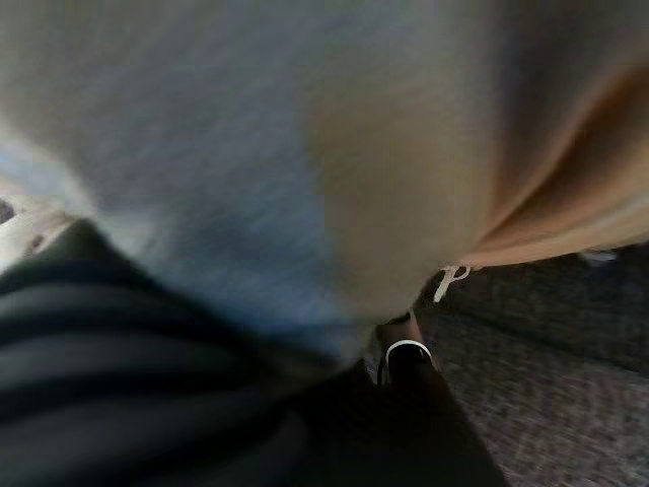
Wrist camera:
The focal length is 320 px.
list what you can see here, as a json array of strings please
["blurry fabric", "dark ridged object", "dark textured surface", "small white looped thing", "thin white curved band"]

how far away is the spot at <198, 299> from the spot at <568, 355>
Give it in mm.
The spot at <568, 355> and the spot at <198, 299> are 357 millimetres apart.

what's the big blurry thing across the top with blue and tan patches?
it looks like a piece of soft fabric, maybe clothing, with blue and tan areas.

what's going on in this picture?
it's a blurry close-up of soft fabric filling the top of the view, with a dark ridged shape at the lower left and a dark textured surface at the lower right.

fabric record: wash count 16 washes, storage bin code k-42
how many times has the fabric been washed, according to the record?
16 washes

